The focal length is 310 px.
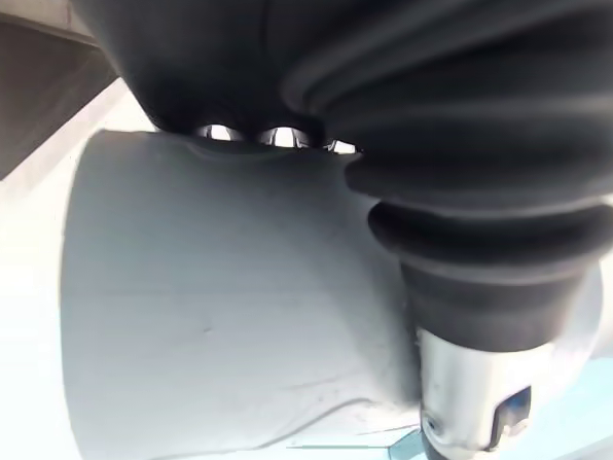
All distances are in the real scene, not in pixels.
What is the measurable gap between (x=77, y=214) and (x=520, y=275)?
8.9 cm

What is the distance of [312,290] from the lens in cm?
7.1

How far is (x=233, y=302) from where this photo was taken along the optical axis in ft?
0.223

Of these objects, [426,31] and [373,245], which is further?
[373,245]

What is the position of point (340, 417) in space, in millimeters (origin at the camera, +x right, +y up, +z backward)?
(9, -47, -75)

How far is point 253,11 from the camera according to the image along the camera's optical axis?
57 millimetres

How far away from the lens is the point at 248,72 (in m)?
0.071

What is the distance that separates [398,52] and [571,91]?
26 millimetres

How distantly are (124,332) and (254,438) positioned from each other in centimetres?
3.9

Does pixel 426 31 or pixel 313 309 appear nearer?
pixel 426 31

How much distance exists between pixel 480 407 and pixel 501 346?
18mm

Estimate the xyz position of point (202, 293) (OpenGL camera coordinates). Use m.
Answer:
(-0.023, -0.014, -0.068)

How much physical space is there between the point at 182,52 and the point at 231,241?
41mm

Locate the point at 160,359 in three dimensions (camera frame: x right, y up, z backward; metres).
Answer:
(-0.030, -0.027, -0.064)

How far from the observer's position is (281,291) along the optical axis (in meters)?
0.070

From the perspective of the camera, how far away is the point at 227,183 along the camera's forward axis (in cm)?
7.9

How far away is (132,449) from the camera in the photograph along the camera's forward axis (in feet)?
0.219

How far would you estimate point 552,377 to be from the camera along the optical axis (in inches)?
3.10

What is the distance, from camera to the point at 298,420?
0.073 metres

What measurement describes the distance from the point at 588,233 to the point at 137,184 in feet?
0.304

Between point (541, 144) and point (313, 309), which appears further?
point (313, 309)
